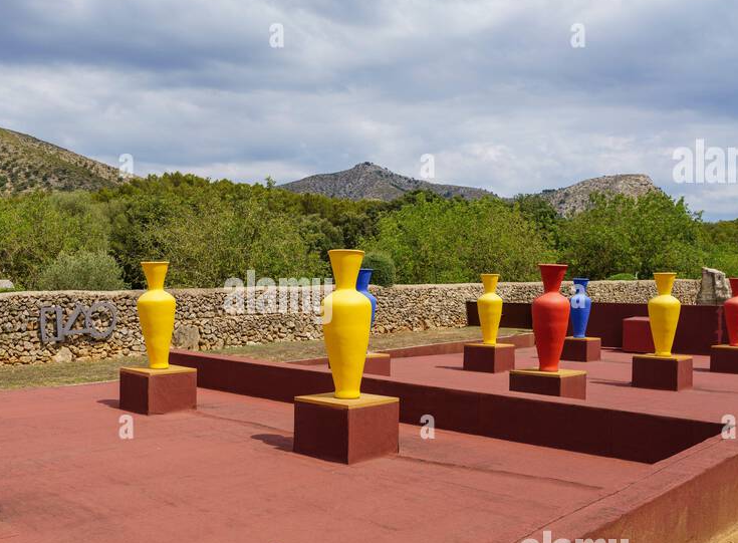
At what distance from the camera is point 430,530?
15.0ft

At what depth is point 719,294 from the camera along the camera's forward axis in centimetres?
2723

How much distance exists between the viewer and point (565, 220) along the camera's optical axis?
1647 inches

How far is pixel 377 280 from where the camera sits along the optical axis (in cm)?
2583

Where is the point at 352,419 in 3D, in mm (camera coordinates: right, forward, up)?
(-126, 6190, -1137)

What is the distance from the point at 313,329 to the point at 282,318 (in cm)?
101

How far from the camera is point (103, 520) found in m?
4.50

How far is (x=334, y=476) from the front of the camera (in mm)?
5794

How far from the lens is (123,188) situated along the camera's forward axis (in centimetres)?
5379

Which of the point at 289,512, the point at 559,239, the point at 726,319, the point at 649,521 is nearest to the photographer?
the point at 649,521

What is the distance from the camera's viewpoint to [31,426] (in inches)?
292

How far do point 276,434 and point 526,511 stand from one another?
2.93 meters

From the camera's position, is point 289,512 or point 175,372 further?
point 175,372

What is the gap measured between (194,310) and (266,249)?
4.79m

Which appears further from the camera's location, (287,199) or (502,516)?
(287,199)

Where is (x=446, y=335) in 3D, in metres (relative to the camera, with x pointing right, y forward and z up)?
(1.84, 19.90, -1.57)

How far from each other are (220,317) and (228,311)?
0.26 metres

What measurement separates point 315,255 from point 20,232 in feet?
28.2

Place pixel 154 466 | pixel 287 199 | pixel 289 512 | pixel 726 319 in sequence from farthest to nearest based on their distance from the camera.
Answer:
1. pixel 287 199
2. pixel 726 319
3. pixel 154 466
4. pixel 289 512

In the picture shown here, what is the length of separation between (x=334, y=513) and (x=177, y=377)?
155 inches

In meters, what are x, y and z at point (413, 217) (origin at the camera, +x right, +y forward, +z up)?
(1.69, 32.97, 2.12)

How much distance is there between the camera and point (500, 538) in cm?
428

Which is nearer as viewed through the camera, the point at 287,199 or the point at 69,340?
the point at 69,340
